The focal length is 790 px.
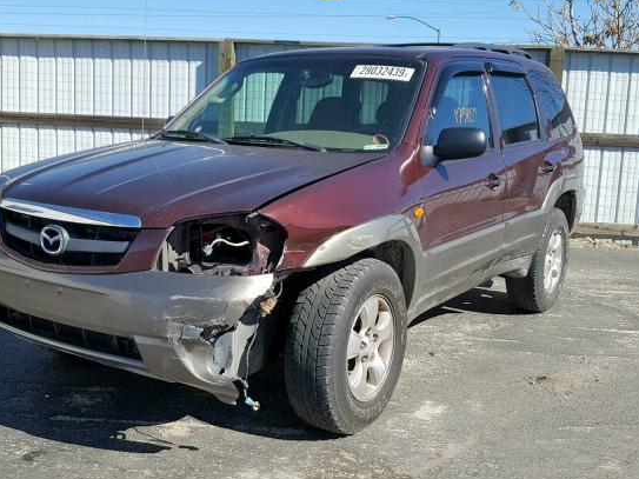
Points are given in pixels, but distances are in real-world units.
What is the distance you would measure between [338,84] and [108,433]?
93.6 inches

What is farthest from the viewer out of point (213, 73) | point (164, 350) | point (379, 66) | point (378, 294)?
point (213, 73)

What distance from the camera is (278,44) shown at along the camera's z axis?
10.3m

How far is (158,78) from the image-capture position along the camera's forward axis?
1062 cm

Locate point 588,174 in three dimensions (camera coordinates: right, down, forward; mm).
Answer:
(3502, -841, 10361)

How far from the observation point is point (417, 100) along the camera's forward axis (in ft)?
14.6

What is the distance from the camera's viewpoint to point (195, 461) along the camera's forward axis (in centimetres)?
351

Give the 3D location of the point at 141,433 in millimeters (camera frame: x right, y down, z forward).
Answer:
(-855, 934, 3773)

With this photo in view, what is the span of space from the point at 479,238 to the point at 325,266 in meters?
1.55

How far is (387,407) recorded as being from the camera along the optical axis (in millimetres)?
4275

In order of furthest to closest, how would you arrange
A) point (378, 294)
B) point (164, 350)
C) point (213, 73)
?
point (213, 73) → point (378, 294) → point (164, 350)

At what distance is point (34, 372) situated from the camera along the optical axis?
15.1 ft

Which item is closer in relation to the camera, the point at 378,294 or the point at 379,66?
the point at 378,294

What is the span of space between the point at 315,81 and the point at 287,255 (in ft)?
6.14

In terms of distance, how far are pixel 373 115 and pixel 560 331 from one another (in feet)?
8.37

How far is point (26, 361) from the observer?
4.77 meters

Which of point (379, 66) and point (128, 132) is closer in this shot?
point (379, 66)

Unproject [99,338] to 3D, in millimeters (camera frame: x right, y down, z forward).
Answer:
(-955, 429, 3400)

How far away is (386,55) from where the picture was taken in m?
4.77

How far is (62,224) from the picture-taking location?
11.3 ft

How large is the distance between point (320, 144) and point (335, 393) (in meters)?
1.44

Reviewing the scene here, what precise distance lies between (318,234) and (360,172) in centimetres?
55

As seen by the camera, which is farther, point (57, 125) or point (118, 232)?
point (57, 125)
